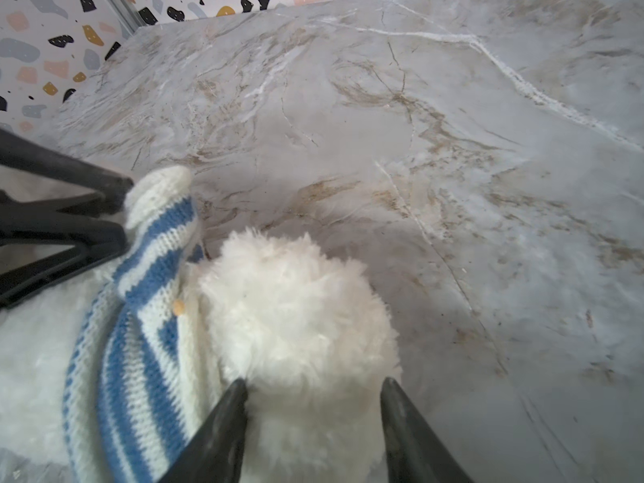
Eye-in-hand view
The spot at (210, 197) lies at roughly 0.27 m from the camera.
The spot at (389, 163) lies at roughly 0.23 m from the camera.
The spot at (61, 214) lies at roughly 0.10 m from the camera.
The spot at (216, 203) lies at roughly 0.27 m from the camera.
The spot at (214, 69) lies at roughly 0.40 m from the camera.
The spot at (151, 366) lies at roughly 0.10 m from the camera.
